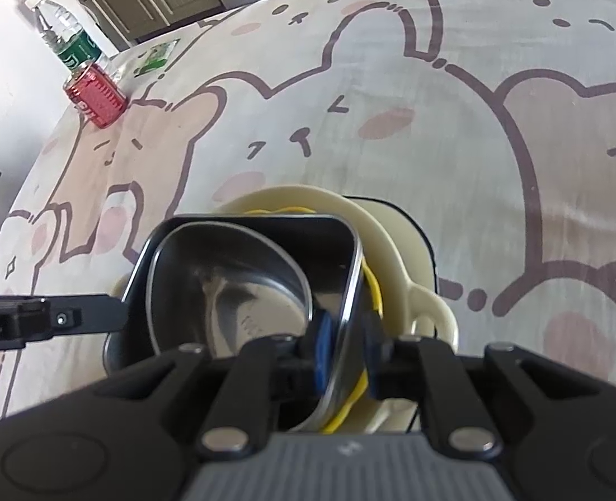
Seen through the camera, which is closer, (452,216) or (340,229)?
(340,229)

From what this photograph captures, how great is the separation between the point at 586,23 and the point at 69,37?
2.306ft

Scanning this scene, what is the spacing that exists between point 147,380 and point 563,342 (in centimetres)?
22.5

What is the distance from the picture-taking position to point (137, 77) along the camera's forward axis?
1.959 ft

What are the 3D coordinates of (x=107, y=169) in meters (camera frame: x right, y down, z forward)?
(-0.267, -0.102, 0.498)

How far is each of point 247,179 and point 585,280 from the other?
0.941ft

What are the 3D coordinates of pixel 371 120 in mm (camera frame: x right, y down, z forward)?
(54, -113, 347)

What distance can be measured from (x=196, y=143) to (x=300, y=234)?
0.294 meters

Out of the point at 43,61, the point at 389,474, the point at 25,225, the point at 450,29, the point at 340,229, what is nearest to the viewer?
the point at 389,474

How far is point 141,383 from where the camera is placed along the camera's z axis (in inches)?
2.99

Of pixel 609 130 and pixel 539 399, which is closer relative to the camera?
pixel 539 399

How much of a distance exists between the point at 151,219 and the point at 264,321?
0.855 ft

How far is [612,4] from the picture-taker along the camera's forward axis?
29.4cm

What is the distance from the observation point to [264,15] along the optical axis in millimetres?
524

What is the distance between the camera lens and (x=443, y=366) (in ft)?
0.266

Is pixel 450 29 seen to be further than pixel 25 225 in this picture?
No

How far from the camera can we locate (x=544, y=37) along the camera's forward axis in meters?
0.312

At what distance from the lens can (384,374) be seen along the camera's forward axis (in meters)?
0.095

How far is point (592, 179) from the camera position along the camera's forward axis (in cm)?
24.0

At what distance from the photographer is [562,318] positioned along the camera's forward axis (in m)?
0.214

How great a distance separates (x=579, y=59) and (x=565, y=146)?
0.110 metres

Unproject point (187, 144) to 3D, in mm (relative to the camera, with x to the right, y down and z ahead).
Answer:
(-137, -117, 443)

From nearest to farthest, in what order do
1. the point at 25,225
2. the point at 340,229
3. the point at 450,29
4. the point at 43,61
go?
the point at 340,229
the point at 450,29
the point at 25,225
the point at 43,61
